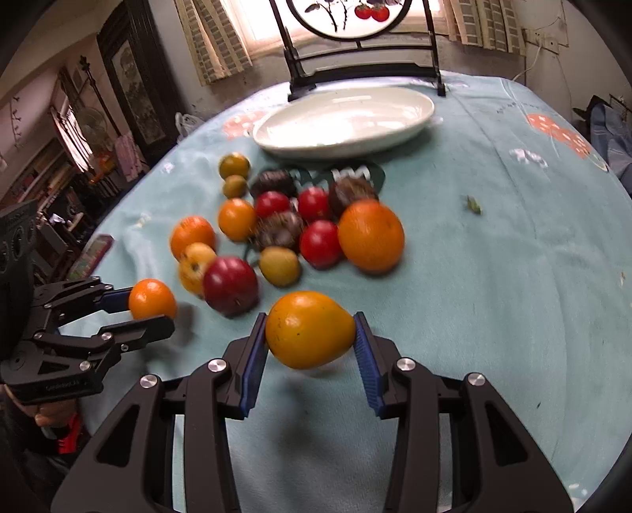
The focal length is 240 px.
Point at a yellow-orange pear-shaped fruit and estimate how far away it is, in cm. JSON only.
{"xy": [310, 330], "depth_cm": 9.7}
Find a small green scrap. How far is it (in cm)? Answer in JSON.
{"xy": [474, 205], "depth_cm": 16.4}
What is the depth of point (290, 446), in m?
0.097
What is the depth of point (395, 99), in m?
0.318
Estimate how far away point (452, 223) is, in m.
0.162
